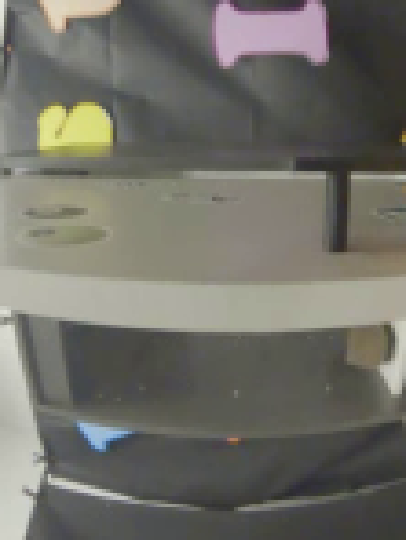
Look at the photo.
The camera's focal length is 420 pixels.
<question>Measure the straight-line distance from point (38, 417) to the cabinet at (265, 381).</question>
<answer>107 centimetres</answer>
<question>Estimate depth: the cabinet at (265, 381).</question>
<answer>69 centimetres</answer>
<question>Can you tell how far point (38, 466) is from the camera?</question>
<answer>149 centimetres</answer>
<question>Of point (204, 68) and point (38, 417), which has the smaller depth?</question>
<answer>point (204, 68)</answer>
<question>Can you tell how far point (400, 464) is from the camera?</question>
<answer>112 centimetres</answer>
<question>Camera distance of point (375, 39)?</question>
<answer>82 centimetres</answer>
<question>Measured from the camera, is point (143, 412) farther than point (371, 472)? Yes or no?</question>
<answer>no</answer>
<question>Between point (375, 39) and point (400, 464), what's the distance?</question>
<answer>128 centimetres</answer>
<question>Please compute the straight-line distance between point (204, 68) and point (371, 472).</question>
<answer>132 centimetres</answer>
